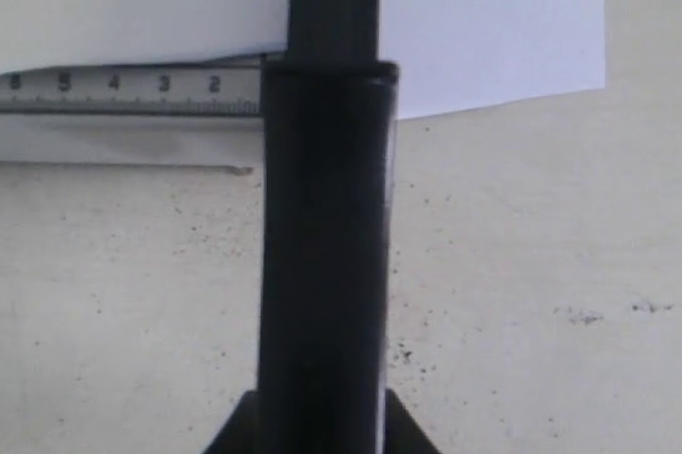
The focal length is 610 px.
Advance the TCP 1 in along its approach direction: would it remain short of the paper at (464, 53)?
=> Yep
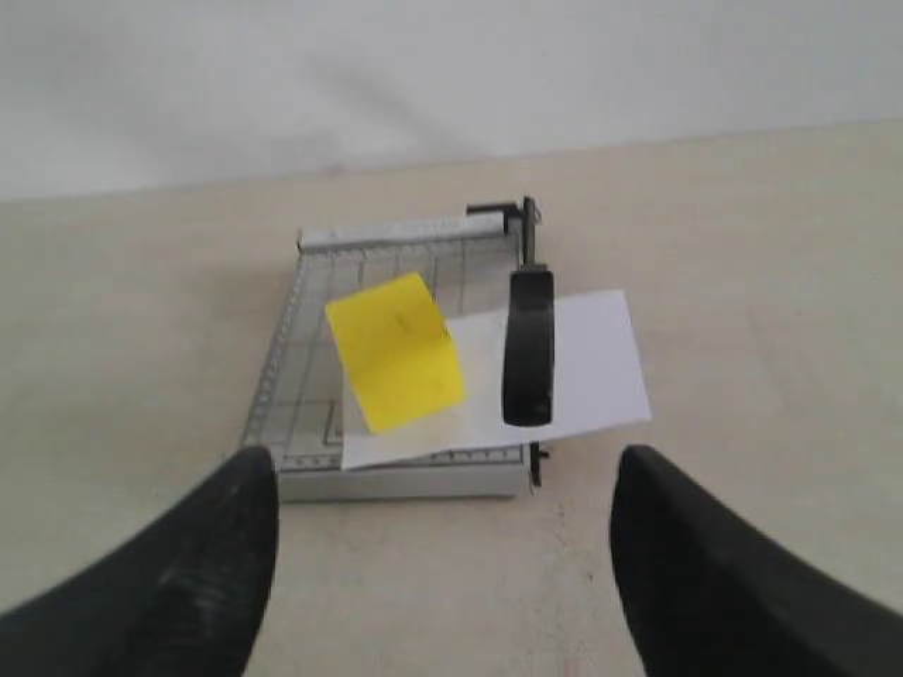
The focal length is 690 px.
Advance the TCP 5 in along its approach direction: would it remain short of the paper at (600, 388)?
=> Yep
